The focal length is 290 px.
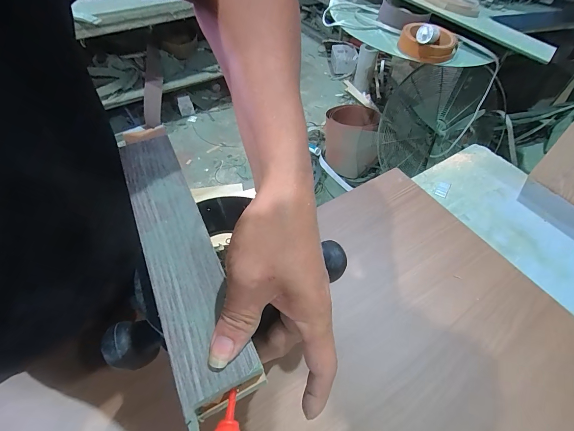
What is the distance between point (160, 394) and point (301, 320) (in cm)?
36.9

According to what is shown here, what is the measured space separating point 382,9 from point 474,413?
1288 millimetres

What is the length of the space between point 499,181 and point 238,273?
0.871 meters

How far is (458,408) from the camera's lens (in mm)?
411

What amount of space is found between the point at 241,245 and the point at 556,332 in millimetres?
605

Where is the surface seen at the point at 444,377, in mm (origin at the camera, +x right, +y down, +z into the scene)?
(249, 257, 439)

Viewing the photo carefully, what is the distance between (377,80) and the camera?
2.131 m

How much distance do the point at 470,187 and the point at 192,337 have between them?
2.688 ft

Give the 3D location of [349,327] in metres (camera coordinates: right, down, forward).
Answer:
(0.109, 0.195, 0.492)

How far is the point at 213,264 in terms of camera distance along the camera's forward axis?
237mm

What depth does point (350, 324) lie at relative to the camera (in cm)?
49.5

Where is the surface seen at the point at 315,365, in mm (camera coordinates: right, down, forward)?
(19, 101, 191)

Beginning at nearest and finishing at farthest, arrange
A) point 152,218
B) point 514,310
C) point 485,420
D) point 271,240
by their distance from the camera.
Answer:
point 271,240
point 152,218
point 485,420
point 514,310

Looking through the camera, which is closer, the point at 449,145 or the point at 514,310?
the point at 514,310

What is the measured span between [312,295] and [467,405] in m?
0.415

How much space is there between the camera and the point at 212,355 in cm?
19.0

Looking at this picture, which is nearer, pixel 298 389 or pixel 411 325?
pixel 298 389

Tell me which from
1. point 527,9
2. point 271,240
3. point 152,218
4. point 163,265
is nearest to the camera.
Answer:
point 271,240

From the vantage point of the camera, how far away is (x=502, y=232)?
68.5cm

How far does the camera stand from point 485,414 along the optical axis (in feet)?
1.333

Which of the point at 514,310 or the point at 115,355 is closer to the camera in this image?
the point at 115,355

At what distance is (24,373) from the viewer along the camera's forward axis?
451 millimetres

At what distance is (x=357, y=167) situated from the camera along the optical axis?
1750 mm
